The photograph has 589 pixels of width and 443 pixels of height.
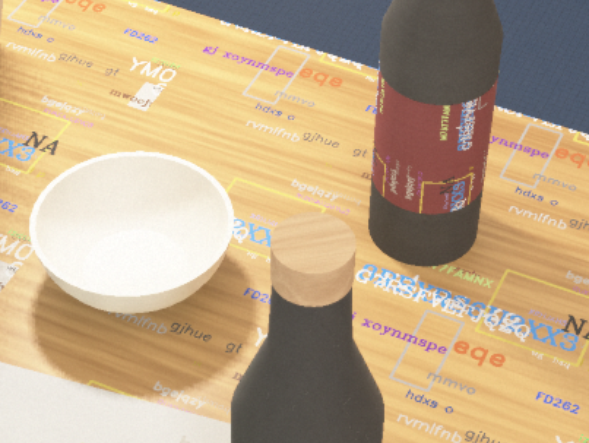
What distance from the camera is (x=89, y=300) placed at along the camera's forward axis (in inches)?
32.77

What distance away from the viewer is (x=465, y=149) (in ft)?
2.75

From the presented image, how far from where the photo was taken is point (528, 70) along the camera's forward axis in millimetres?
2411

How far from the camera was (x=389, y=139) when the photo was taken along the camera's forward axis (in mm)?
842

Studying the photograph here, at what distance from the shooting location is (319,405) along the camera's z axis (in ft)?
2.02

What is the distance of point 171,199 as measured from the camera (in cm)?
90.0

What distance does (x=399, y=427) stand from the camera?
0.82m
